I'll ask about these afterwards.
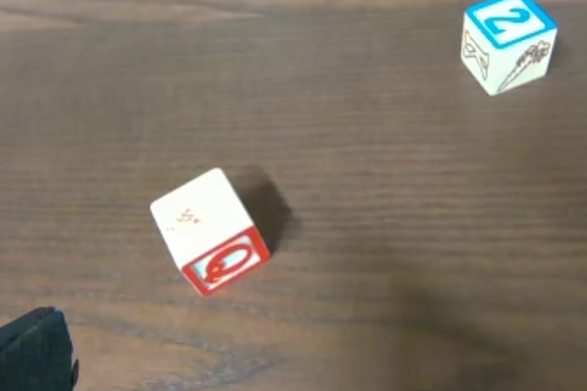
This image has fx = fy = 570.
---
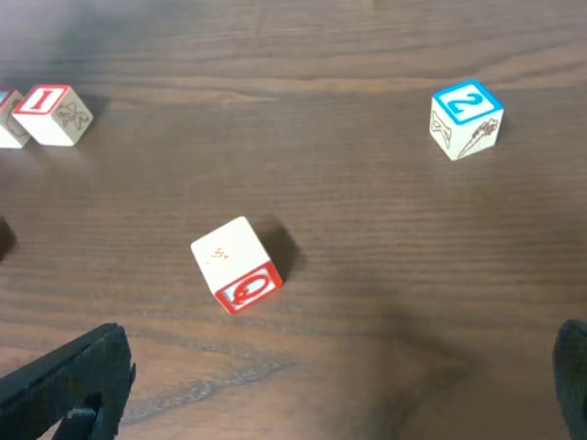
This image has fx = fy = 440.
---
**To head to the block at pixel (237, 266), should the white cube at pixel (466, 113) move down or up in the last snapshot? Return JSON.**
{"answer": "down"}

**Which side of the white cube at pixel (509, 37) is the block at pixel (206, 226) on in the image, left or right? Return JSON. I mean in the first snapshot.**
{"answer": "left"}

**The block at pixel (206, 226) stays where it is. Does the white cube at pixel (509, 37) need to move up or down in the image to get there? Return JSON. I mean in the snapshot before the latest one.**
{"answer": "down"}

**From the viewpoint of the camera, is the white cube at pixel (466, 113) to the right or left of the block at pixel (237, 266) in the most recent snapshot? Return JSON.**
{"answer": "right"}

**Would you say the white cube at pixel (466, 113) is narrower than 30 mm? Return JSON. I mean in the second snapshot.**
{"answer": false}

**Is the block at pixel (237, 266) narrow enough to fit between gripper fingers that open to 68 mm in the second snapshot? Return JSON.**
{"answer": true}

